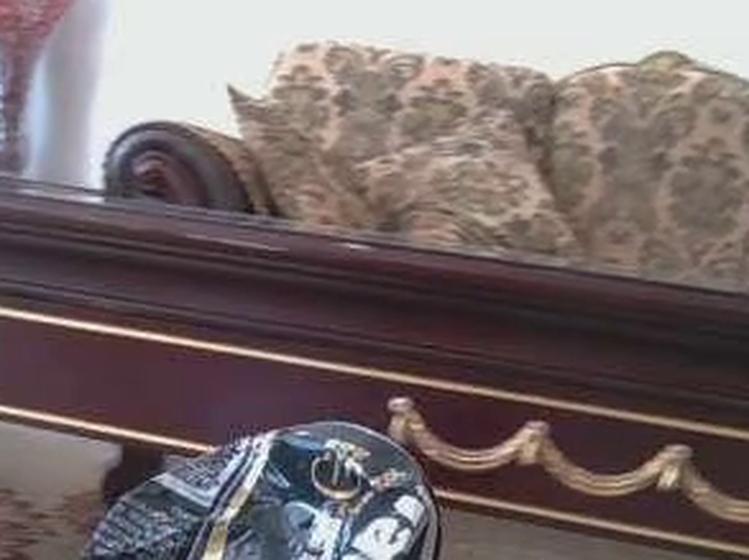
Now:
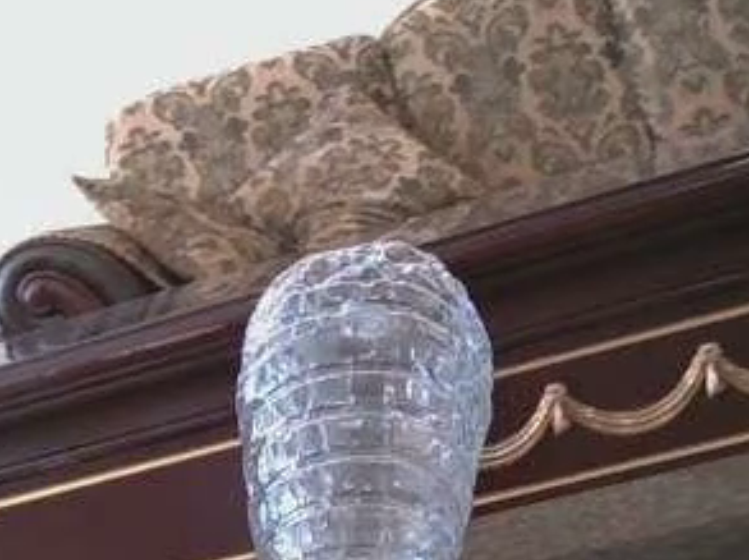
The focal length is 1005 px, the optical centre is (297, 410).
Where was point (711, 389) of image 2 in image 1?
[665, 485]
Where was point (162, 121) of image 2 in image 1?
[328, 70]
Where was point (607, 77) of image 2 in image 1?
[742, 208]
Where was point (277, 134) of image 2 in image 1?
[424, 127]
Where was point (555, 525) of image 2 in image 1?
out of view
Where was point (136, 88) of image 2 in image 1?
[319, 30]
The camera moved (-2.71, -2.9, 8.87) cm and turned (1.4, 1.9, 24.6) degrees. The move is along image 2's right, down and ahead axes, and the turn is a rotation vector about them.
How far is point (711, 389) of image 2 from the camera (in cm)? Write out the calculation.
Same point in image 1: (665, 485)
Lens distortion: small
Without the rotation = (665, 485) rotated by (-1.4, -1.9, -24.6) degrees = (632, 357)
Disparity in x = 632 − 711 = -79 px
Pixels from centre = 632 − 297 = 335 px
Depth = (focal length × move right − pixels from centre × move ahead) ÷ disparity = (1005 × (-2.71) − 335 × 8.87) ÷ (-79) = (-2723.55 − 2971.45) ÷ (-79) = -5695 ÷ (-79) = 72.1 cm
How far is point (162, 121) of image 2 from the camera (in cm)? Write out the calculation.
Same point in image 1: (328, 70)
Lens distortion: small
Without the rotation = (328, 70) rotated by (-1.4, -1.9, -24.6) degrees = (157, 121)
Disparity in x = 157 − 162 = -5 px, too small to triangulate
Depth by eye ≈ 249.8 cm
